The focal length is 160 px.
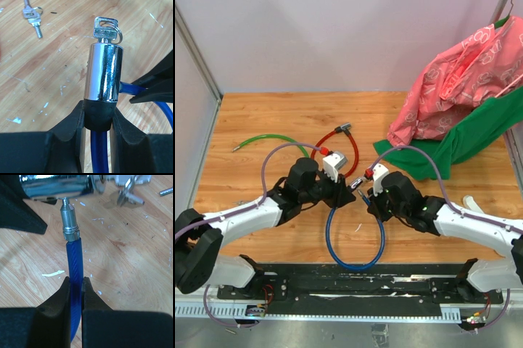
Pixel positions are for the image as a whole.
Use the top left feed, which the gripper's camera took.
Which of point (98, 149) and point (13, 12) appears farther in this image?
point (13, 12)

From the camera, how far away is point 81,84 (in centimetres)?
25.2

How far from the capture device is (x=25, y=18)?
0.246 meters

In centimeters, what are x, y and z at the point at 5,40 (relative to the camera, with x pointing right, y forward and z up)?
(-11.4, 23.1, 6.5)

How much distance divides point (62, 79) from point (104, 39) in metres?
0.142

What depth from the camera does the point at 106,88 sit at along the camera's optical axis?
0.338ft

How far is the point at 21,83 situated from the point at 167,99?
19.2cm

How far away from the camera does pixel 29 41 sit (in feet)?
0.791

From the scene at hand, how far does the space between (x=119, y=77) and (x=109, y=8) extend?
0.781 ft

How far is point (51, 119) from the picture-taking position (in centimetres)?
22.8

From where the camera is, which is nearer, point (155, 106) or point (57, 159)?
point (57, 159)

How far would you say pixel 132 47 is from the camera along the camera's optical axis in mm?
298

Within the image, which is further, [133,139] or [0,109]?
[0,109]

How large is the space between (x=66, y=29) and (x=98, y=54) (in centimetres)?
18.0

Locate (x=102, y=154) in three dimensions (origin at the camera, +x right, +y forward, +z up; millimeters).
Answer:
(11, 110, -48)

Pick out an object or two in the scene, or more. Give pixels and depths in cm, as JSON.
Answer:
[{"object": "chrome cylinder", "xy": [104, 72], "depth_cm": 10.3}, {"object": "key", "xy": [104, 30], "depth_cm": 11.2}]

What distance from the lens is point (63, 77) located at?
0.245 m

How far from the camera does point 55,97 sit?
0.236 metres
